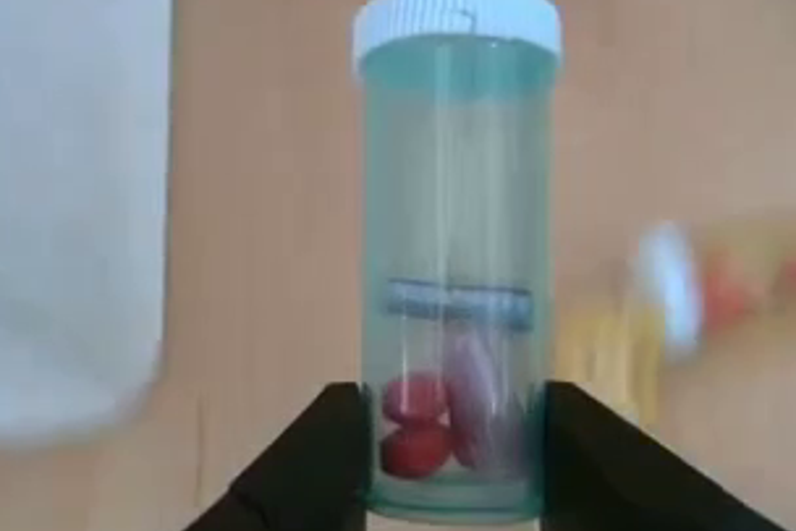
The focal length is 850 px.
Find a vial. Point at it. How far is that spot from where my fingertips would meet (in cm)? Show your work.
Where the fingertips would meet: at (431, 423), depth ~ 11.0 cm
Vial: at (454, 35), depth ~ 9.4 cm
Ahead = object depth - fingertip depth = 9.4 - 11.0 = -1.6 cm
Right of the fingertips ~ 0.1 cm
Down from the fingertips ~ -4.6 cm
Straight-line distance = sqrt(ahead**2 + right**2 + down**2) = sqrt((-1.6)**2 + 0.1**2 + (-4.6)**2) = 4.9 cm
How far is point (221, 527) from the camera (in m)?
0.07
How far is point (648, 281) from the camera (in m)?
0.23
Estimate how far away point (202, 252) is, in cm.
24.8
